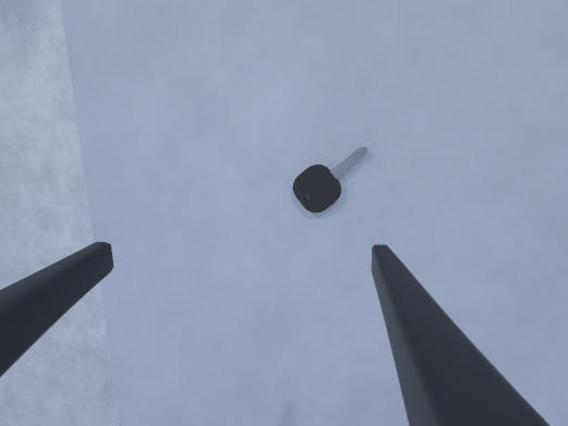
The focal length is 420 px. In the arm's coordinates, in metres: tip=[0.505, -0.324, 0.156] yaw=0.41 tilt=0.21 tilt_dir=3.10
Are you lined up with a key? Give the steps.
Key: pixel (323, 183)
Where the gripper would land: (301, 209)
Error right in the picture ≈ 0.015 m
Error up in the picture ≈ 0.017 m
Picture right, in the arm's axes = (cos(yaw), sin(yaw)) = (cos(0.41), sin(0.41)) = (0.917, 0.399)
Picture up, in the arm's axes = (-sin(yaw), cos(yaw)) = (-0.399, 0.917)
Move = error right × picture right + error up × picture up = 0.015 × (0.917, 0.399) + 0.017 × (-0.399, 0.917) = (0.007, 0.022) m
New position = tip + move = (0.505, -0.324) + (0.007, 0.022) = (0.512, -0.302) m
Length of the move = √(0.007² + 0.022²) = 0.023 m
Lined up (within 0.02 m)? 0.023 ≥ 0.02, so no
